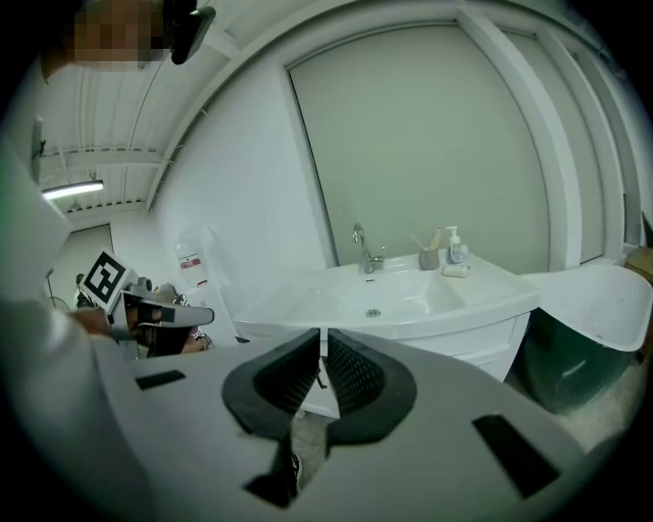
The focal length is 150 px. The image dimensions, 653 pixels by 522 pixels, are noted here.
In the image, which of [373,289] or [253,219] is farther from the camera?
[253,219]

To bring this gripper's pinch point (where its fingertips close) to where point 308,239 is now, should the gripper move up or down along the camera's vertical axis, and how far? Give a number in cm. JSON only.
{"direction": "up", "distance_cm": 15.9}

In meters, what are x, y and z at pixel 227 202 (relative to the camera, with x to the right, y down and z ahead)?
(-0.853, -0.465, 1.150)

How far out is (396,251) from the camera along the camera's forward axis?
0.877 meters

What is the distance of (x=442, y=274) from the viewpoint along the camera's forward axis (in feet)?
1.789

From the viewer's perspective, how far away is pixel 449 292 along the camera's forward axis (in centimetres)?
43.5

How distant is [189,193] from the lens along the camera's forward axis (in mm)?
1407

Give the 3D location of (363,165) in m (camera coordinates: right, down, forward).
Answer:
(0.226, -0.551, 0.841)

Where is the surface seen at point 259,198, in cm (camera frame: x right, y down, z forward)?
(-47.2, -41.2, 100.2)

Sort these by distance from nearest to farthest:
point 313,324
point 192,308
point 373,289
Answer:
point 192,308 < point 313,324 < point 373,289

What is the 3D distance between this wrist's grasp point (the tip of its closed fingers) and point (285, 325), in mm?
399

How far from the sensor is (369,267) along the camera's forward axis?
0.763 m

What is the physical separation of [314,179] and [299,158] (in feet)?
0.558

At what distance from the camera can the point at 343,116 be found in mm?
804

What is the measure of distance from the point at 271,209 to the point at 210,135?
1.241m

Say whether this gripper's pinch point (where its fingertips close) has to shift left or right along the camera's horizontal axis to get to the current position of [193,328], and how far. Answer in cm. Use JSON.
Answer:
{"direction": "left", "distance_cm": 18.1}

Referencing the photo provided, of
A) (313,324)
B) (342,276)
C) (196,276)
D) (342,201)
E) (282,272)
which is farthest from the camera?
(196,276)

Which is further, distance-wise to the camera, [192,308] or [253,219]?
[253,219]

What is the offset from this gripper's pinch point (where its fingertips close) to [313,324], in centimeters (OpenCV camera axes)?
(-2.9, 14.4, 31.4)

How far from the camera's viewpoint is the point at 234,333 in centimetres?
135.4

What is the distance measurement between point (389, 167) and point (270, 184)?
754mm

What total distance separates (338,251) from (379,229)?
0.984 ft

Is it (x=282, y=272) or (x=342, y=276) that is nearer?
(x=342, y=276)

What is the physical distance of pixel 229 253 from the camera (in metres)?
1.263

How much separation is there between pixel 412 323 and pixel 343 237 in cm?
73.3

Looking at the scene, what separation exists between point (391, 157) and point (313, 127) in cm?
58.3

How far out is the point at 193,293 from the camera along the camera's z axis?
1.116 m
